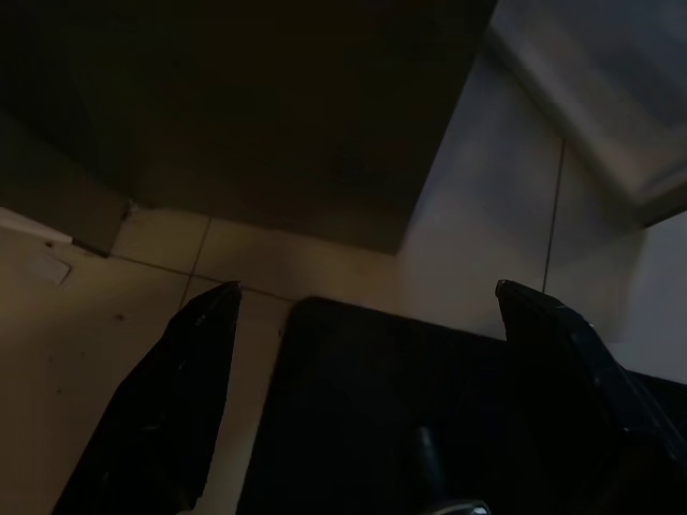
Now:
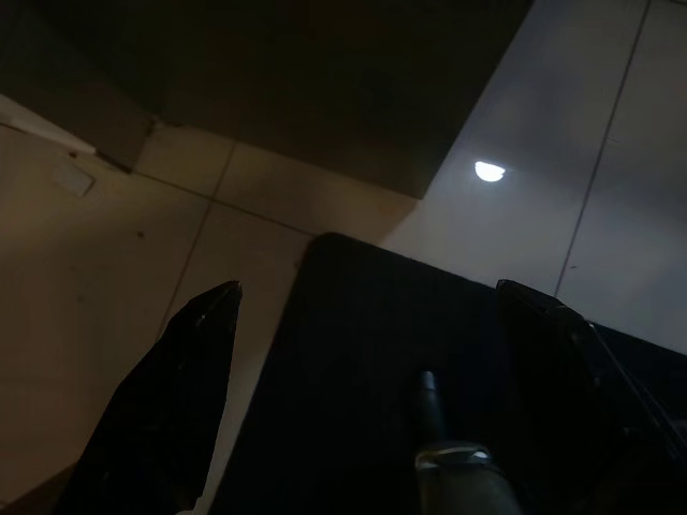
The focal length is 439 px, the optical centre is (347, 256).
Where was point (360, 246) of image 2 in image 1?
[341, 307]
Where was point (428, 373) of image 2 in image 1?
[424, 429]
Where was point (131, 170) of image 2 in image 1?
[108, 254]
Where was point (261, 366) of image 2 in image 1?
[252, 442]
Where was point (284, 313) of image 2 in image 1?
[272, 383]
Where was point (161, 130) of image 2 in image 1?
[137, 213]
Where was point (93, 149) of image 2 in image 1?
[70, 238]
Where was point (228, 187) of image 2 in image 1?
[206, 262]
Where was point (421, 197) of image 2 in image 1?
[395, 254]
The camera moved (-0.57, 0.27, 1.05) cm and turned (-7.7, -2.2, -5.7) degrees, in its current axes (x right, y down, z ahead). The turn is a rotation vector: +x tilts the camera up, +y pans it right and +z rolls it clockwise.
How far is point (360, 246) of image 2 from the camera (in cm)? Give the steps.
Match in image 1: (341, 307)
Lens distortion: small
Without the rotation = (341, 307) rotated by (7.7, 2.2, 5.7) degrees = (356, 248)
Disparity in x = 356 − 360 = -4 px, too small to triangulate
Depth by eye ≈ 67.2 cm
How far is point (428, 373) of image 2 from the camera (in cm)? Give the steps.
Match in image 1: (424, 429)
Lens distortion: small
Without the rotation = (424, 429) rotated by (7.7, 2.2, 5.7) degrees = (424, 372)
Disparity in x = 424 − 428 = -4 px, too small to triangulate
Depth by eye ≈ 63.5 cm
